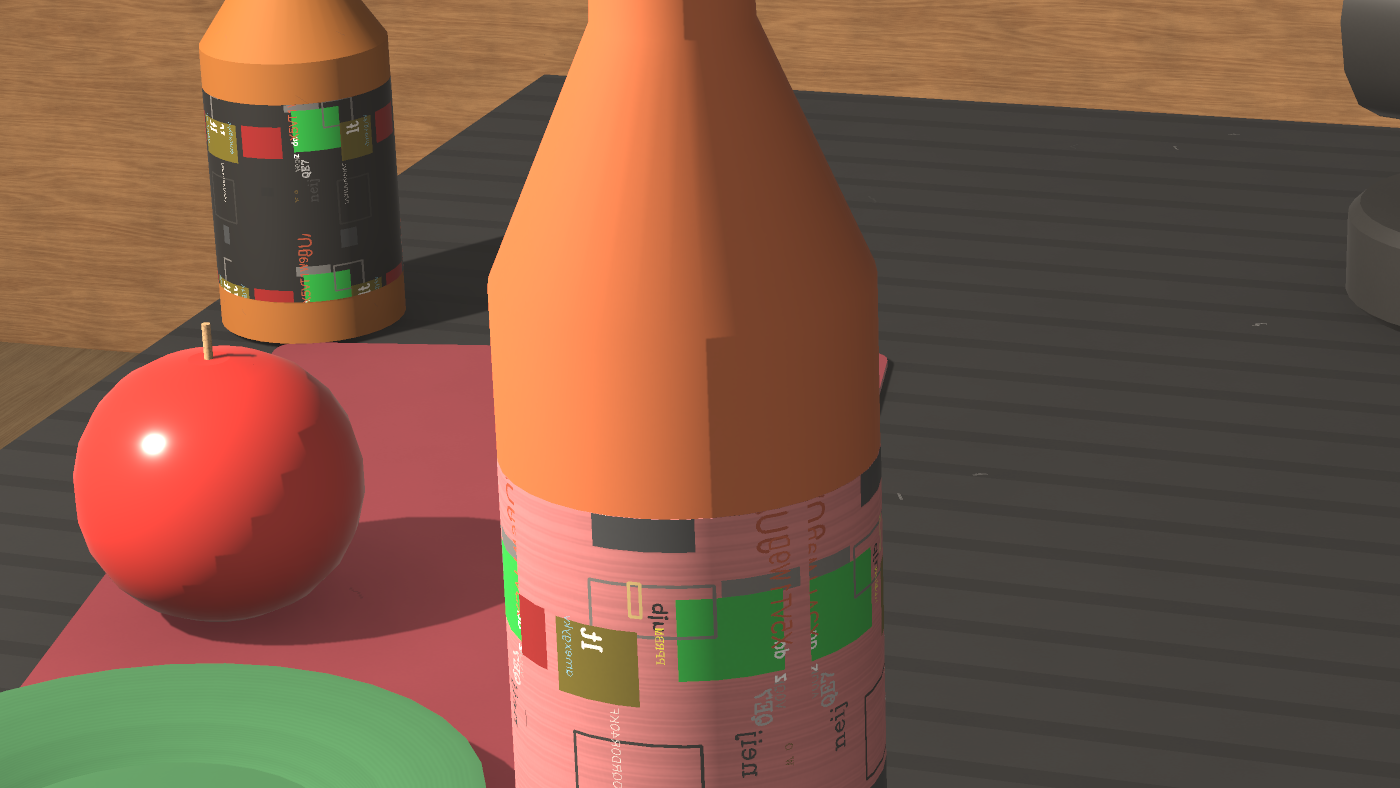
Prompt: Which is further into the scene, pixel [1072, 2] or pixel [490, 611]?
Response: pixel [1072, 2]

Prompt: Say the depth of pixel [1043, 447]. Use centimetres.
Response: 111.4

Prompt: Distance between pixel [900, 778] and pixel [144, 359] please
Use centimetres.
Response: 41.5

